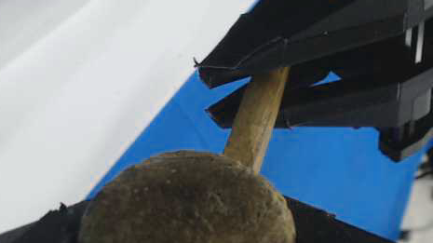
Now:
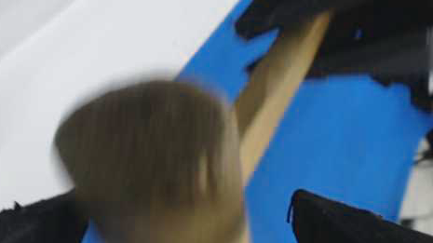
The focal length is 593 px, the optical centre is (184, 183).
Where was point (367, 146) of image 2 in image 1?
[368, 161]
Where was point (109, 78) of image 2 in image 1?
[113, 88]
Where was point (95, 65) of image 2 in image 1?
[99, 74]
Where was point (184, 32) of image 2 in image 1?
[190, 42]
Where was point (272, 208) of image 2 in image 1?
hidden
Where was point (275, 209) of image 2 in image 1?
hidden
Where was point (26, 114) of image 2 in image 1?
[28, 122]
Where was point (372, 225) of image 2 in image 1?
on the gripper
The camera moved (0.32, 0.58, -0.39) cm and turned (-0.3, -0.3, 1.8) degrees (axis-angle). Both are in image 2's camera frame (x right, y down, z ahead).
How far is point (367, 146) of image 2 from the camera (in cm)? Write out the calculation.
In image 1: (368, 161)
Lens distortion: small
With the camera's turn undone = (368, 161) rotated by (0.3, 0.3, -1.8) degrees = (371, 152)
Shift in y = 152 − 146 = 6 px, too small to triangulate
Depth ≈ 59.0 cm
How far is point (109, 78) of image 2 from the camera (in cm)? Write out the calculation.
In image 1: (113, 88)
Lens distortion: small
With the camera's turn undone = (113, 88) rotated by (0.3, 0.3, -1.8) degrees = (113, 87)
Shift in y = 87 − 78 = 9 px, too small to triangulate
Depth ≈ 36.5 cm
